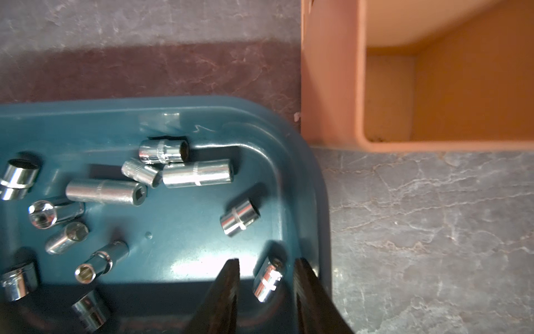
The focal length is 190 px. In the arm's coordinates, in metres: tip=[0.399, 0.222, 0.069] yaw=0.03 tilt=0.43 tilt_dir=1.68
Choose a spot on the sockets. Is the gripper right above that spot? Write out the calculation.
Sockets: pixel (196, 176)
Spot straight below the gripper: (266, 231)
Offset right in the image ≈ -0.049 m
Offset up in the image ≈ 0.041 m
Image right, in the arm's axes = (cos(yaw), sin(yaw)) = (cos(0.03), sin(0.03)) = (1.000, 0.030)
Image up, in the arm's axes = (-sin(yaw), cos(yaw)) = (-0.030, 1.000)
Move = offset right × image right + offset up × image up = -0.049 × (1.000, 0.030) + 0.041 × (-0.030, 1.000) = (-0.050, 0.040) m
Goal = tip + move = (0.399, 0.222) + (-0.050, 0.040) = (0.349, 0.262) m
Distance to move = √((-0.050)² + 0.040²) = 0.064 m
Lined up (within 0.02 m)? 0.064 ≥ 0.02, so no
